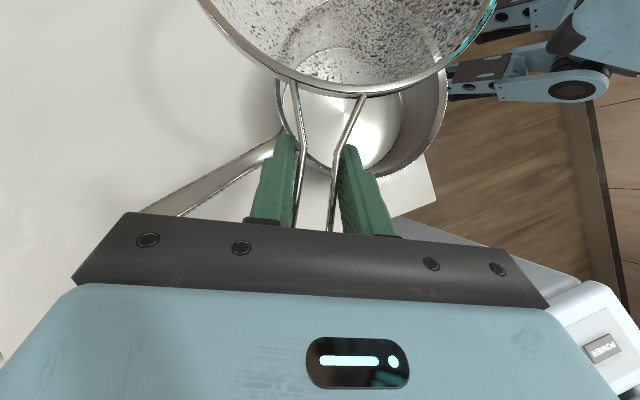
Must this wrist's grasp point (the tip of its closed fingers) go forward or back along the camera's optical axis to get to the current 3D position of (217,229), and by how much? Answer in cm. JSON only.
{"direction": "back", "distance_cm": 8.8}

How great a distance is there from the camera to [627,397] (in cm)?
37.8

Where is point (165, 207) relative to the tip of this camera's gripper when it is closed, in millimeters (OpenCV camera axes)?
(-140, 35, 76)

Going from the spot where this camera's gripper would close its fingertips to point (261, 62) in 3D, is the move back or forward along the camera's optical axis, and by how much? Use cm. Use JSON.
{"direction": "back", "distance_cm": 3.1}

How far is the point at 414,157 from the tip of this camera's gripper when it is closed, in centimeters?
15.1

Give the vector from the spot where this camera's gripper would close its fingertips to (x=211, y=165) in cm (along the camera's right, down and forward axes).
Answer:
(-13.8, -1.6, 16.7)

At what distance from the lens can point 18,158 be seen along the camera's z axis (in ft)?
0.938

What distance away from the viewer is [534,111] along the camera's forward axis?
4.563 feet

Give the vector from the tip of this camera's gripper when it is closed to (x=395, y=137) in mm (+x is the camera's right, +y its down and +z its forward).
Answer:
(109, -59, 193)

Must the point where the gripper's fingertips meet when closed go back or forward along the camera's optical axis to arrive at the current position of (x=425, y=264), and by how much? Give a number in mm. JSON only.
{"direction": "back", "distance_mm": 84}

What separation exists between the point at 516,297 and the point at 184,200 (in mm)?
246

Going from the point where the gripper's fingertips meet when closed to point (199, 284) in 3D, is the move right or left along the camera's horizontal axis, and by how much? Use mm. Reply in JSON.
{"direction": "left", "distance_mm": 22}

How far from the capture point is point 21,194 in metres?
0.290

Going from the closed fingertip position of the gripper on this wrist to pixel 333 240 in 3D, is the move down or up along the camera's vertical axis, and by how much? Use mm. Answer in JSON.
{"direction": "down", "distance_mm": 39}

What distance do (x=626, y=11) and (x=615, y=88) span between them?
1.314 meters

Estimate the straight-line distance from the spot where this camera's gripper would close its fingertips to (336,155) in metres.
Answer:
0.025

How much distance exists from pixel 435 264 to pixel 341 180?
7.4 centimetres

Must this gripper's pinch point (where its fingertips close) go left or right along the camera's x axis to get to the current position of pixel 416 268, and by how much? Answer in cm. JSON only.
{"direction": "right", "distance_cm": 2.8}

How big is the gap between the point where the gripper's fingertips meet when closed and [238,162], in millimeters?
116

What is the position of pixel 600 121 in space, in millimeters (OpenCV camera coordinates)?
(1449, -406, 1264)
